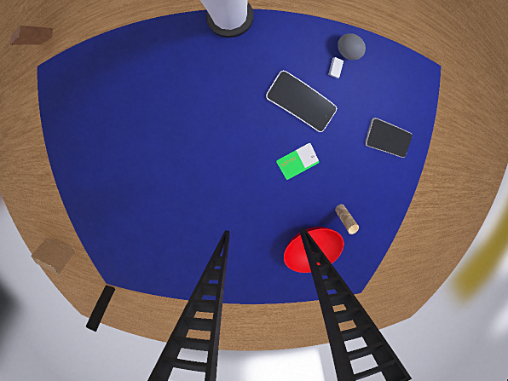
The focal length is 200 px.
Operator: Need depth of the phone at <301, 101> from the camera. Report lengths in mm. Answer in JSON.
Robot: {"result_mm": 362}
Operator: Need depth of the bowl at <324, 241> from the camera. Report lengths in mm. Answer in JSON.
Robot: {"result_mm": 547}
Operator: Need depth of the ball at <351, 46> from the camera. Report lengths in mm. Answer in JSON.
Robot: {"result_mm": 268}
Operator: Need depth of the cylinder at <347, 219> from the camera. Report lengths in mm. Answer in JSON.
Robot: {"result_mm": 438}
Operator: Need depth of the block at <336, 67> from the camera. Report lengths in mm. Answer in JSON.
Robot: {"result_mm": 323}
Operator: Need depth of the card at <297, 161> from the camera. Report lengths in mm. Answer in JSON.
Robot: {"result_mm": 432}
